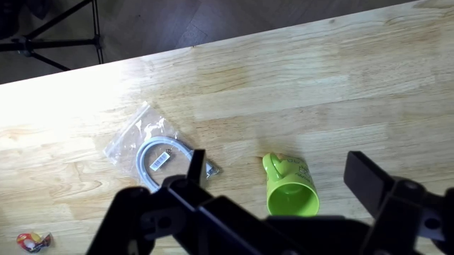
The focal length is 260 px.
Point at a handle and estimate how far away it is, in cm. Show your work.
Position in the image: (272, 168)
Opposite edges: (267, 153), (279, 180)
Span in the image = sqrt((279 - 267)^2 + (180 - 153)^2) = 30 px
Physical span: about 4.9 cm
Depth = focal length * physical span / span in the image = 260 * 4.9 / 30 = 42.5 cm
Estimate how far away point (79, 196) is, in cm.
60.7
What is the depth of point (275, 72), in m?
0.454
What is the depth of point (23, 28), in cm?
146.6
